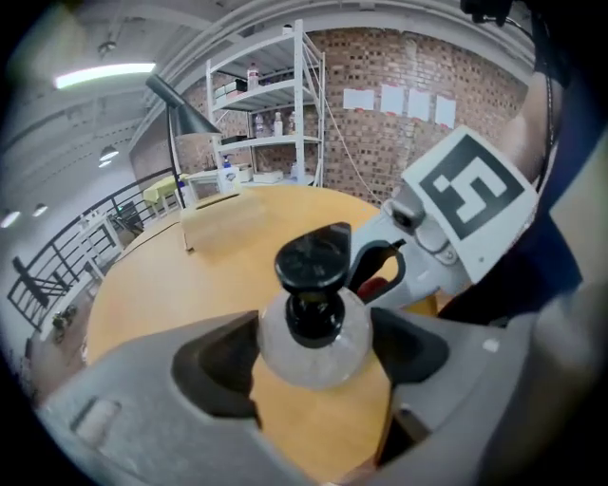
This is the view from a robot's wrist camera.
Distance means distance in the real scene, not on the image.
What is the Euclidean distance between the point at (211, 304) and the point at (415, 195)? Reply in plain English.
Roughly 30.2cm.

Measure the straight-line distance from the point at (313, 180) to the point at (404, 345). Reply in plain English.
Just about 147.3cm.

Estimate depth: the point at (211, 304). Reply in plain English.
20.3cm, roughly.

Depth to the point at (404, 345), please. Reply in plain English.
Approximately 7.0cm.

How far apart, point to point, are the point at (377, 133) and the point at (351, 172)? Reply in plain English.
I'd say 47.3cm.

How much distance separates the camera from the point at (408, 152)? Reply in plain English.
Depth: 109.0cm.

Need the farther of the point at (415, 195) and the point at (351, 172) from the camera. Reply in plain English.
The point at (351, 172), by depth.

